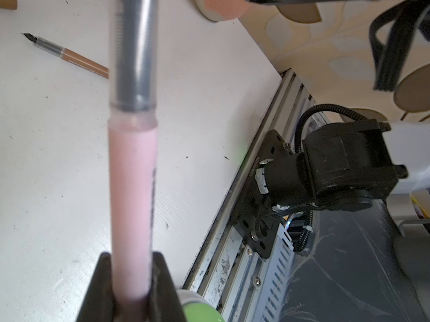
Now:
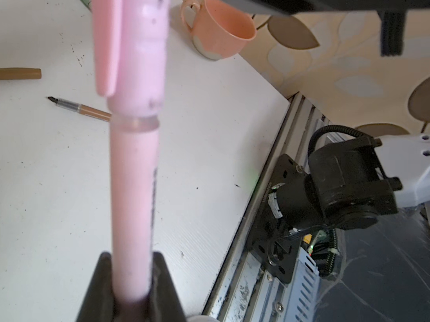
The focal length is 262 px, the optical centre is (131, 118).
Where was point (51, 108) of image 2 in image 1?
[28, 47]
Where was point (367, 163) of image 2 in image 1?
[371, 147]
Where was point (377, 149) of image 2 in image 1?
[385, 133]
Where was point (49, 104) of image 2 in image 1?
[26, 42]
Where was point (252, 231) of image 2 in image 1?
[237, 205]
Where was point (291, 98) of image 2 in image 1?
[283, 74]
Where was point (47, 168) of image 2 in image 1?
[19, 119]
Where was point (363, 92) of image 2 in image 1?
[354, 75]
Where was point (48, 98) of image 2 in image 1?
[25, 35]
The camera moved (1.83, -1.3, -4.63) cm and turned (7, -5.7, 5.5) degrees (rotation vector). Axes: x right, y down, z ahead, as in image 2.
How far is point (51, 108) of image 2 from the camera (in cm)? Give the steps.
In image 1: (28, 47)
Lens distortion: small, but non-square pixels can throw off triangulation
Estimated depth ≈ 34.1 cm
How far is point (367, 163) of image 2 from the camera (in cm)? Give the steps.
In image 1: (371, 147)
Lens distortion: small
Corrected for the turn = (371, 147) rotated by (-7, 5.7, -5.5) degrees = (432, 157)
Parallax in x = 432 - 367 = 65 px
Pixels from centre = 432 - 131 = 301 px
Depth = (focal length × move right - pixels from centre × move ahead) / parallax = (262 × 1.83 - 301 × (-4.63)) / 65 = (479.46 - (-1393.63)) / 65 = 1873.09 / 65 = 28.8 cm
